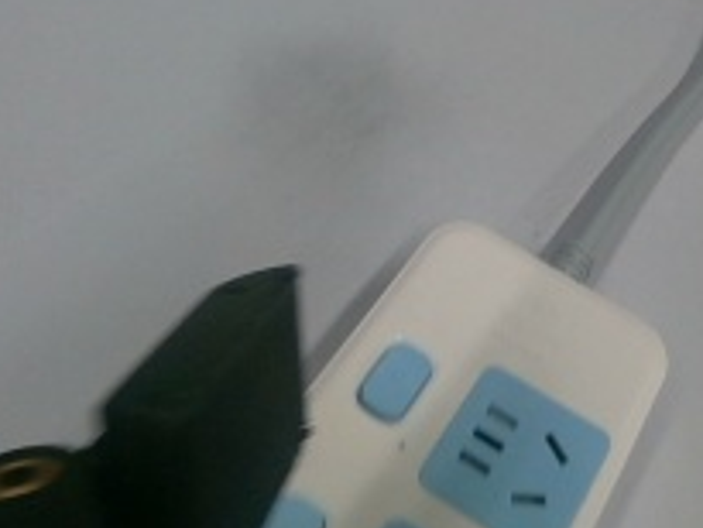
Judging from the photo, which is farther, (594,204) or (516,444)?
(594,204)

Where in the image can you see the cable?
[690,80]

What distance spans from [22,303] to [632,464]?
6.68 inches

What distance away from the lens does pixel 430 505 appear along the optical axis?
160 mm

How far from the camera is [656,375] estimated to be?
0.573ft

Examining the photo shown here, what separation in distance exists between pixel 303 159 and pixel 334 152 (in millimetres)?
10

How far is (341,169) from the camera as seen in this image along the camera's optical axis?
0.24 m

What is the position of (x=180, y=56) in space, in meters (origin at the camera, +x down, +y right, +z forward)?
(-0.070, -0.056, 0.262)

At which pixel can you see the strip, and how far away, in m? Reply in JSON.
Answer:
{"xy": [505, 457], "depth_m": 0.165}

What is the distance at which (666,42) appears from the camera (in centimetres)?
27.6

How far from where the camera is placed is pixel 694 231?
23.2 cm

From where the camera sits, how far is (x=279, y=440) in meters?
0.09

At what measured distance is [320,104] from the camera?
254 millimetres

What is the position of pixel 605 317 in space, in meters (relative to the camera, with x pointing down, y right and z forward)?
(0.014, 0.065, 0.183)

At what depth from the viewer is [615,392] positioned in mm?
172

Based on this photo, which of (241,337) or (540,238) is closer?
(241,337)

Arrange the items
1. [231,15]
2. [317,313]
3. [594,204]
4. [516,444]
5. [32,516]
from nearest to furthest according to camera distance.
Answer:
[32,516] → [516,444] → [317,313] → [594,204] → [231,15]

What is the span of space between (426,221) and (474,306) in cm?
5.3

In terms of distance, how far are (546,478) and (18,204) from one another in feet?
0.55
